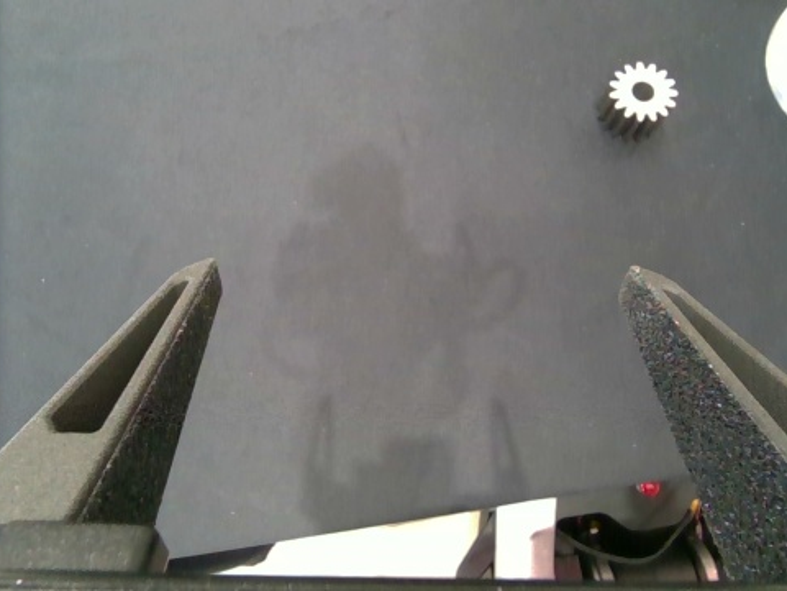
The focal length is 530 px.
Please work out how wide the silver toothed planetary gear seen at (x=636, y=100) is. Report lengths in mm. 41
